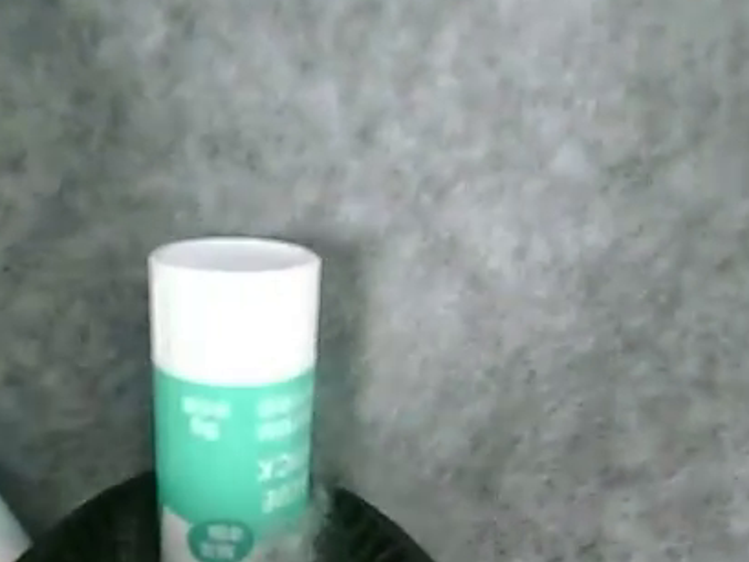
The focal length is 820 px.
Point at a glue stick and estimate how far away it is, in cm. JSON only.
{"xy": [235, 299], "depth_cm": 8.7}
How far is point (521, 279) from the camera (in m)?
0.113
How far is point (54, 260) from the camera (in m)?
0.107
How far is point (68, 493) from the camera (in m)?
0.119
